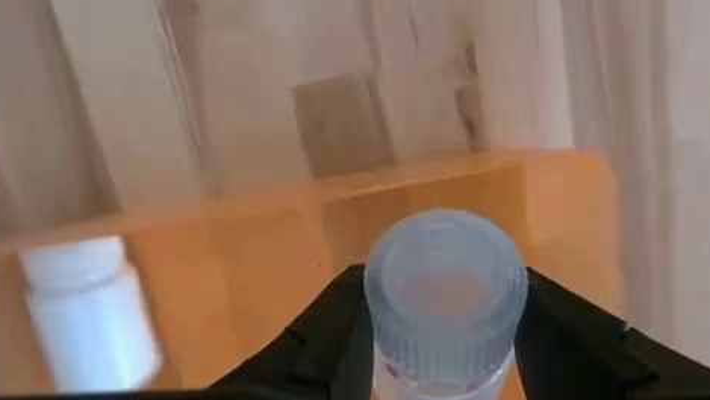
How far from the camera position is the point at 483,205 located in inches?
9.42

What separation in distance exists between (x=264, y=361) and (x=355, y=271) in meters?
0.038

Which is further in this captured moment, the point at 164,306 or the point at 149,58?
the point at 164,306

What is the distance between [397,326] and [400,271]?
0.010 meters

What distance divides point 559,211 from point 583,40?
84mm

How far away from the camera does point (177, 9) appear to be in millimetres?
218

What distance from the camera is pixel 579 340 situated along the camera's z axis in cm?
6.8

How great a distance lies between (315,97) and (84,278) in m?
0.124

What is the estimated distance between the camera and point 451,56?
224mm

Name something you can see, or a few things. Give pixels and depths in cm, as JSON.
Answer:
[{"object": "bottle", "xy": [442, 325], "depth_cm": 8.7}]

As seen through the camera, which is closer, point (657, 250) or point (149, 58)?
point (149, 58)

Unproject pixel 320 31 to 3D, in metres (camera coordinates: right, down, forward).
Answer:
(-0.015, -0.075, 0.221)

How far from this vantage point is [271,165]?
233 millimetres

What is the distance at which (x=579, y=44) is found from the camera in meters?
0.224

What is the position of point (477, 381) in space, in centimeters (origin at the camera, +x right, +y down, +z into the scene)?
(2.4, 3.6, 9.4)

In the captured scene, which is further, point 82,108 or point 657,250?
point 657,250

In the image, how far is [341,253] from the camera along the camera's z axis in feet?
0.796

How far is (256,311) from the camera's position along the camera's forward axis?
0.811 ft
